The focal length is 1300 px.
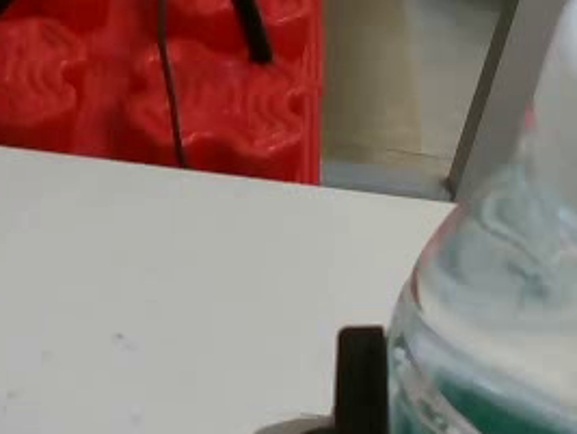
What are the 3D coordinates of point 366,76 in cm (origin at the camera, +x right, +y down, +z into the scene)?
(10.7, -19.4, 179.1)

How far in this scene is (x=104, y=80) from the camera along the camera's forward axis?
0.92 m

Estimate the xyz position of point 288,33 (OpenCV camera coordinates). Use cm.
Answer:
(0.0, -13.5, 94.9)

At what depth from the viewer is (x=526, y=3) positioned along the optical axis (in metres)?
1.27

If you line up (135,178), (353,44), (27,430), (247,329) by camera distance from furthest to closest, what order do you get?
(353,44), (135,178), (247,329), (27,430)

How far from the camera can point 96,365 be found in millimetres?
607

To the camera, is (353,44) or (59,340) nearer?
(59,340)

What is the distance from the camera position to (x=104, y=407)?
0.59 metres

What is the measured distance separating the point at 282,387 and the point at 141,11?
45.9 centimetres

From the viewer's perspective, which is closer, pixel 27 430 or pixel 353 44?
pixel 27 430

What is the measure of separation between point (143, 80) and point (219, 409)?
32.6 cm

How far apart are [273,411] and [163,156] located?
26.8 centimetres

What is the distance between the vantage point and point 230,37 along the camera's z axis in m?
0.93

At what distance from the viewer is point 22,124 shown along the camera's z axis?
824 millimetres

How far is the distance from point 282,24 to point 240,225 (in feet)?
0.97

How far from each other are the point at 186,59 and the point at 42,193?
0.23m

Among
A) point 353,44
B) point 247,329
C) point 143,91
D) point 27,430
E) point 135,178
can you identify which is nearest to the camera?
point 27,430

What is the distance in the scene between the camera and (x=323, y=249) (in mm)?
688

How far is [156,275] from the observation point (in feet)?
2.15

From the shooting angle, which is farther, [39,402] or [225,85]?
[225,85]

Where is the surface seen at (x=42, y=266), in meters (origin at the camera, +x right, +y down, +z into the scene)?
(-0.121, 0.024, 0.650)

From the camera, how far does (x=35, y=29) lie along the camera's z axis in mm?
888

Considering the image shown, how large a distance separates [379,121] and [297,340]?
1.10 meters
